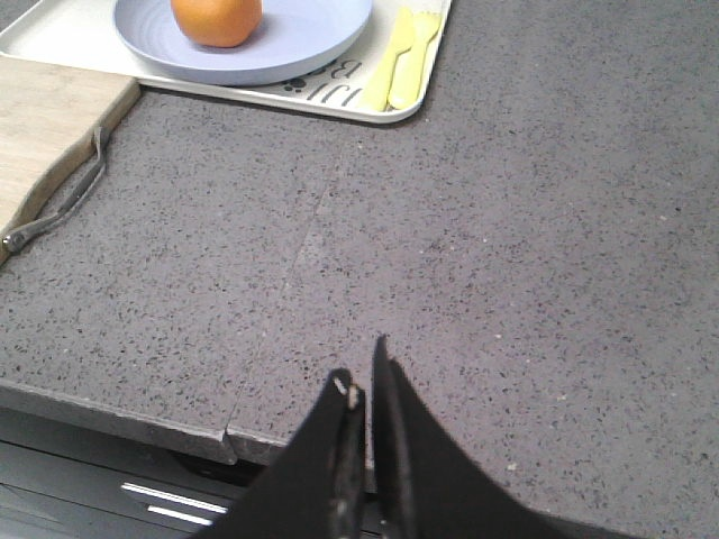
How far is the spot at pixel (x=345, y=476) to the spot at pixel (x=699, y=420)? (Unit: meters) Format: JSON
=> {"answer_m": 0.266}
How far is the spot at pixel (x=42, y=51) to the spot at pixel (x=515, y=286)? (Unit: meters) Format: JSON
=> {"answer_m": 0.447}
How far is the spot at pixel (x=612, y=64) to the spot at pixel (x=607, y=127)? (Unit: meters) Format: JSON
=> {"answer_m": 0.091}
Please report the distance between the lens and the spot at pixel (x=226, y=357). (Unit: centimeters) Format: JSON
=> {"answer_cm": 30.3}
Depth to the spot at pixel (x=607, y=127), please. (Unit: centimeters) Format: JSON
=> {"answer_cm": 42.8}
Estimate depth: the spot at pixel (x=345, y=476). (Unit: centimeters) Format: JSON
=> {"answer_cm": 8.7}
